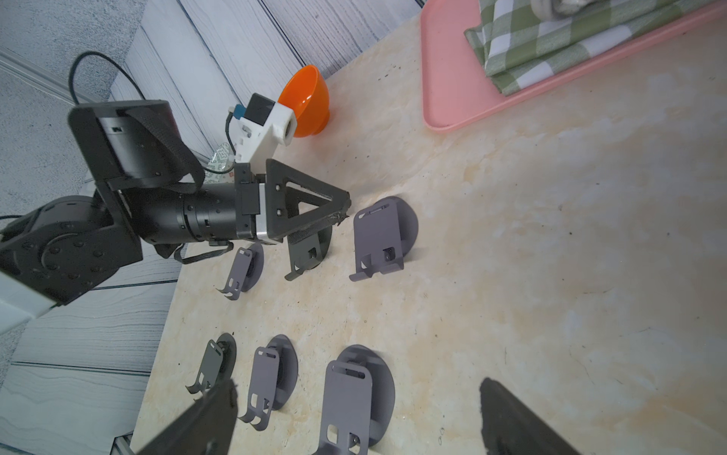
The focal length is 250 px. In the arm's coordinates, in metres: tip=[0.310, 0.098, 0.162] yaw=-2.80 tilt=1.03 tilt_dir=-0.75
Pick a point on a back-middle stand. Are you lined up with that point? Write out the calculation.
Back-middle stand: pixel (311, 248)
Going straight down, the gripper lands at: (473, 373)
Offset right in the image: about -0.185 m
Offset up in the image: about 0.137 m
Image right, in the arm's axes = (cos(yaw), sin(yaw)) = (cos(-2.80), sin(-2.80)) = (-0.942, -0.335)
Image up, in the arm's axes = (-sin(yaw), cos(yaw)) = (0.335, -0.942)
Move = offset right * image right + offset up * image up = -0.185 * (-0.942, -0.335) + 0.137 * (0.335, -0.942) = (0.220, -0.067) m
Target = tip + move = (0.310, 0.098) + (0.220, -0.067) = (0.530, 0.031) m
Distance to move = sqrt(0.220^2 + (-0.067)^2) = 0.230 m
Lined up (within 0.02 m)? 0.230 >= 0.02, so no
